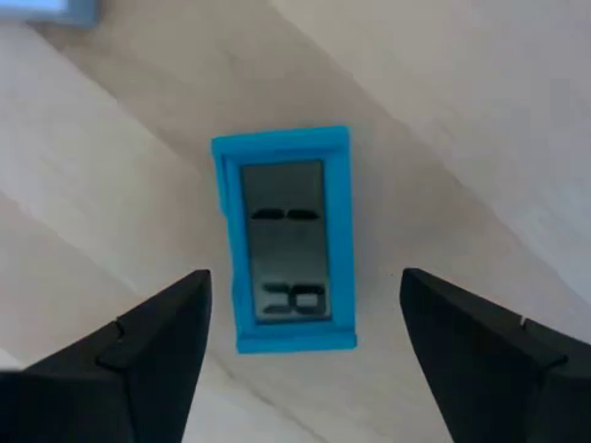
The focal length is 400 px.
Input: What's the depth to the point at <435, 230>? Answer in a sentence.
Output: The estimated depth of the point at <435, 230> from the camera is 0.120 m.
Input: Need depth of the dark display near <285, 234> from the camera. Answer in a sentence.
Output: From the lens, the dark display near <285, 234> is about 0.107 m away.
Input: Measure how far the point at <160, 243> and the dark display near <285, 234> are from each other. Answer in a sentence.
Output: The straight-line distance between the point at <160, 243> and the dark display near <285, 234> is 0.040 m.
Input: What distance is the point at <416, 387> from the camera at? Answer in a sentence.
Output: Measured from the camera, the point at <416, 387> is 0.134 m away.
